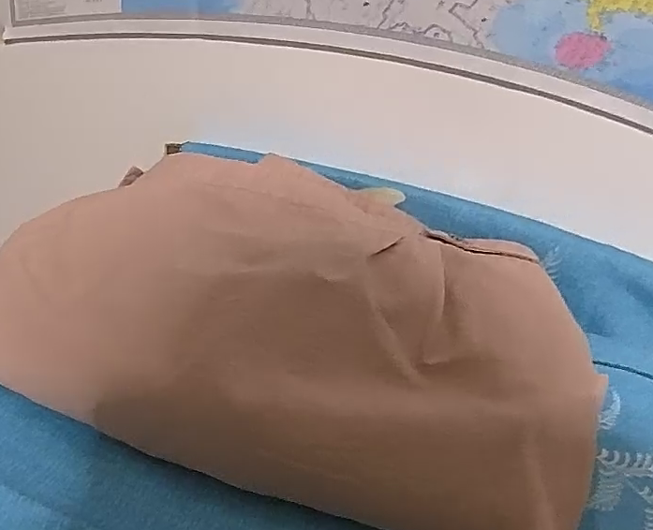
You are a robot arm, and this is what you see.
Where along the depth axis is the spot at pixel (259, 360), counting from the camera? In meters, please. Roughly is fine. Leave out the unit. 0.22
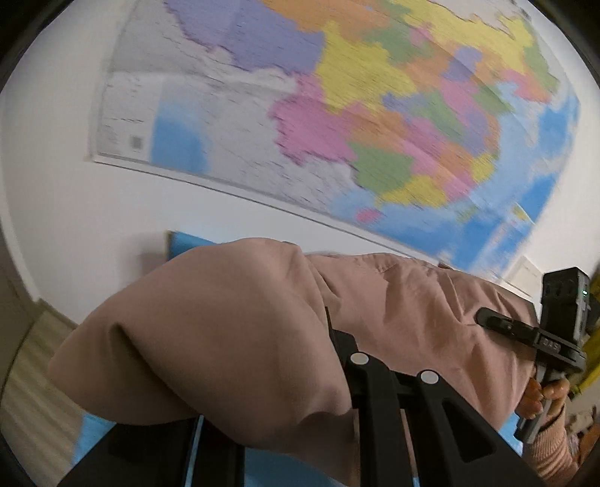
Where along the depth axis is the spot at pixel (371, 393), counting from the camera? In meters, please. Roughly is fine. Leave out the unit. 0.06
